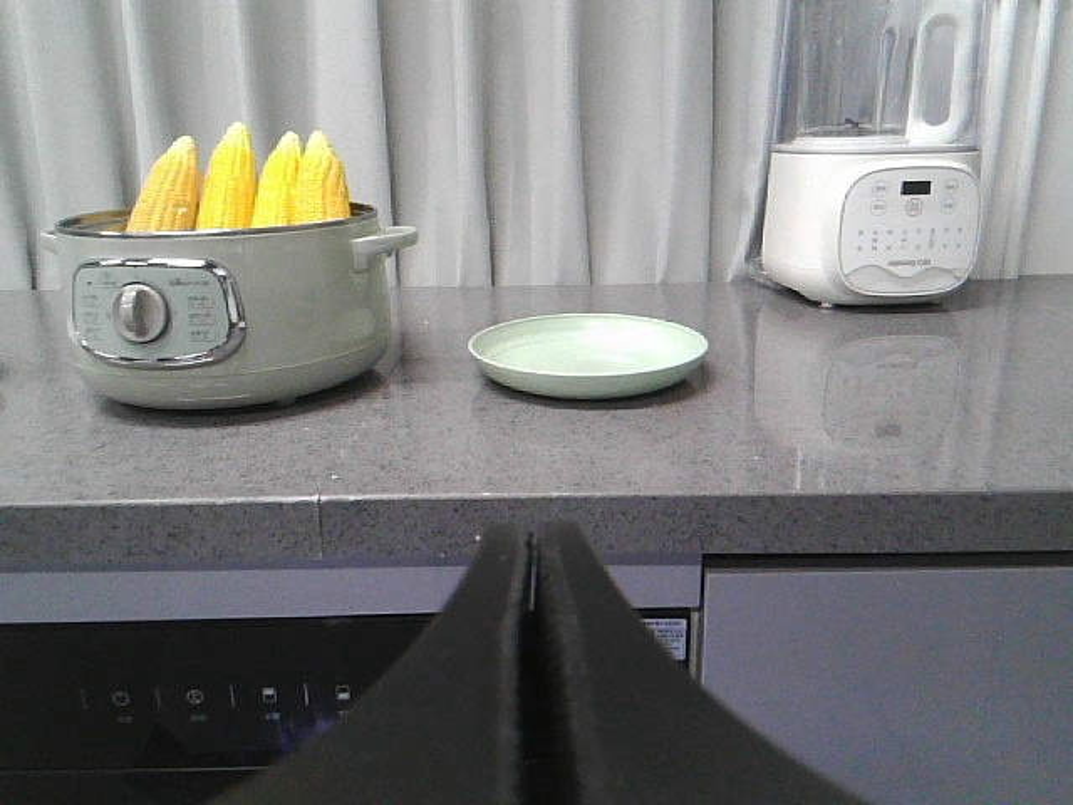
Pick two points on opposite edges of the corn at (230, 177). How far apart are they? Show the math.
True span ≈ 4.0 cm
Endpoints: (207, 173), (254, 182)
Span in the image = sqrt((254 - 207)^2 + (182 - 173)^2) = 48 px
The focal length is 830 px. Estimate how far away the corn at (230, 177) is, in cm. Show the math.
Distance from the camera = focal length * true span / span in the image = 830 * 4.0 / 48 = 69.2 cm
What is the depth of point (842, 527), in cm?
48.1
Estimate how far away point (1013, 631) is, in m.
0.510
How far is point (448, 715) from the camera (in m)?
0.070
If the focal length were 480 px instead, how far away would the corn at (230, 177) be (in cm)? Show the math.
Distance from the camera = focal length * true span / span in the image = 480 * 4.0 / 48 = 40.0 cm
